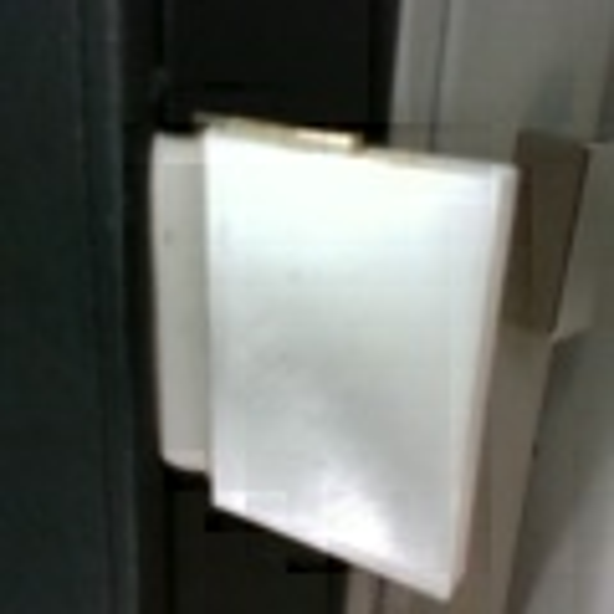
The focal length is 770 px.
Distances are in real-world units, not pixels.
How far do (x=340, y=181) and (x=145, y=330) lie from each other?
0.035 metres

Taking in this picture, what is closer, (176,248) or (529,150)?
(176,248)

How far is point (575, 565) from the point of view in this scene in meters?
0.194

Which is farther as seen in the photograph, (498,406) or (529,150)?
(498,406)

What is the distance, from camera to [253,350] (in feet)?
0.271

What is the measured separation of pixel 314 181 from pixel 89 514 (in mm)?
63

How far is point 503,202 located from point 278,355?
0.029 meters

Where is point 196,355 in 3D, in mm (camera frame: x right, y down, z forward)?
(-16, 3, 91)

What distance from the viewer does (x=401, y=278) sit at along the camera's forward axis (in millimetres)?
71

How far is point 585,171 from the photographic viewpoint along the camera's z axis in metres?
0.128

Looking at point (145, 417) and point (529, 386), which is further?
point (529, 386)

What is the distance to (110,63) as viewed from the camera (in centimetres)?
8.2

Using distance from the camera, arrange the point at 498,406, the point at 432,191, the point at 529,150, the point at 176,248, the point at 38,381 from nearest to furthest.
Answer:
the point at 432,191 → the point at 176,248 → the point at 38,381 → the point at 529,150 → the point at 498,406

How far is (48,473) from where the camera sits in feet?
0.374

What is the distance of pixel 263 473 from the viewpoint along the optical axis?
88 mm

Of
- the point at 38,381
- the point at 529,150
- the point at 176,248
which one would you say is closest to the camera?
the point at 176,248

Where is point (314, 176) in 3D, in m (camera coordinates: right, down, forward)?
(-0.002, -0.014, 0.072)

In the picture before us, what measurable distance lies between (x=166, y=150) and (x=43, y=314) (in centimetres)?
3.3

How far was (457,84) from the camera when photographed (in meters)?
0.120

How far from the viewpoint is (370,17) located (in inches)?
4.12

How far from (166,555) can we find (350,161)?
65 mm

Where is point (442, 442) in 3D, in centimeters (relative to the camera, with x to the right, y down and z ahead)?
(1.1, 1.1, 7.4)
